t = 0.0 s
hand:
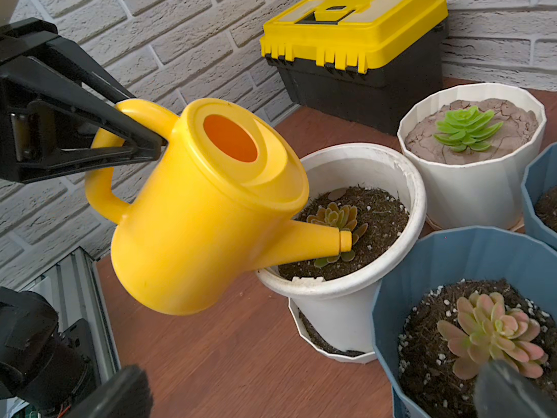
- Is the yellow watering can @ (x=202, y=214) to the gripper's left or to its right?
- To line up with the yellow watering can @ (x=202, y=214), the gripper must shift left.
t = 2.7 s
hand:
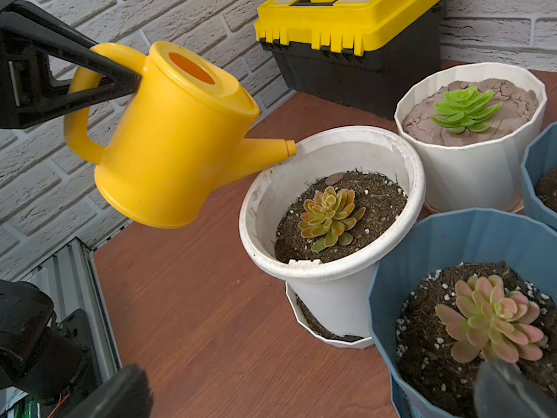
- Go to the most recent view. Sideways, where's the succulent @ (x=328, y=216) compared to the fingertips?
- The lateral offset of the succulent @ (x=328, y=216) from the gripper fingertips is 9 millimeters to the right.
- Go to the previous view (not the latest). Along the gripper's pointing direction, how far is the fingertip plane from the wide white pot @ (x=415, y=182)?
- The gripper's remaining advance to be level with the wide white pot @ (x=415, y=182) is 193 millimeters.
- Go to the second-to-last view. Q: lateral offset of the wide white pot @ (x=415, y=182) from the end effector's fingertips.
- To line the gripper up with the wide white pot @ (x=415, y=182), it needs to move 80 millimeters to the right.
